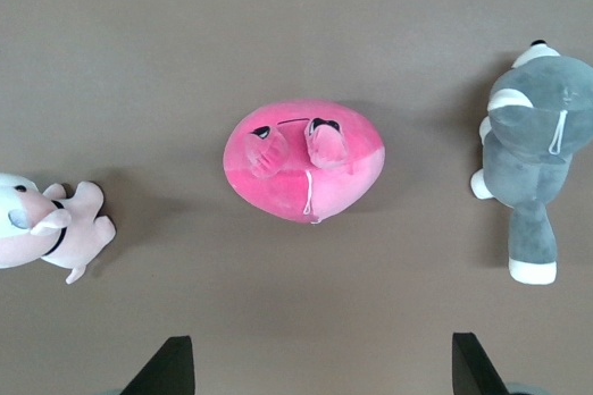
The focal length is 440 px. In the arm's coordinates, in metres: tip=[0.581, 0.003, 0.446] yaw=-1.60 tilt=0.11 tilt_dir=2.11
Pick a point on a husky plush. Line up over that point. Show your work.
Husky plush: at (550, 106)
Going straight down, the gripper lands at: (368, 179)
Offset right in the image ≈ 0.179 m
Offset up in the image ≈ 0.082 m
Image right, in the arm's axes = (cos(yaw), sin(yaw)) = (cos(-1.60), sin(-1.60)) = (-0.029, -1.000)
Image up, in the arm's axes = (-sin(yaw), cos(yaw)) = (1.000, -0.029)
Move = offset right × image right + offset up × image up = 0.179 × (-0.029, -1.000) + 0.082 × (1.000, -0.029) = (0.077, -0.181) m
New position = tip + move = (0.581, 0.003) + (0.077, -0.181) = (0.658, -0.178) m
Distance to move = √(0.077² + (-0.181)²) = 0.197 m
Already lined up (within 0.02 m)? 0.197 ≥ 0.02, so no
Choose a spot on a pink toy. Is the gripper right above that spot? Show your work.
Pink toy: at (302, 158)
Going straight down, the gripper lands at: (368, 179)
Offset right in the image ≈ -0.063 m
Offset up in the image ≈ 0.033 m
Image right, in the arm's axes = (cos(yaw), sin(yaw)) = (cos(-1.60), sin(-1.60)) = (-0.029, -1.000)
Image up, in the arm's axes = (-sin(yaw), cos(yaw)) = (1.000, -0.029)
Move = offset right × image right + offset up × image up = -0.063 × (-0.029, -1.000) + 0.033 × (1.000, -0.029) = (0.035, 0.062) m
New position = tip + move = (0.581, 0.003) + (0.035, 0.062) = (0.616, 0.065) m
Distance to move = √(0.035² + 0.062²) = 0.071 m
Lined up (within 0.02 m)? 0.071 ≥ 0.02, so no
